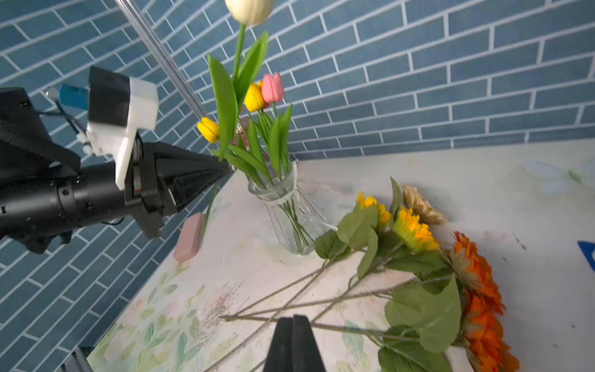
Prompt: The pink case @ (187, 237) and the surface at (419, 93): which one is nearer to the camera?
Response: The surface at (419, 93)

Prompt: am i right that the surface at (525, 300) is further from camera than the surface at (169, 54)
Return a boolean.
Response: False

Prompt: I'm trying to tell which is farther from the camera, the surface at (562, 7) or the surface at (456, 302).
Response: The surface at (562, 7)

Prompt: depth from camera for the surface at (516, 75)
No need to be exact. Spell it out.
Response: Forty-four centimetres

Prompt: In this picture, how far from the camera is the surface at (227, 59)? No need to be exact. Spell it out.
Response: Sixty-seven centimetres

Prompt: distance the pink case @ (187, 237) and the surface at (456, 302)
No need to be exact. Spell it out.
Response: Sixty-seven centimetres

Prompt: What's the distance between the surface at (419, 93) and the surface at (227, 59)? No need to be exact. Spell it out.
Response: Fifty-one centimetres

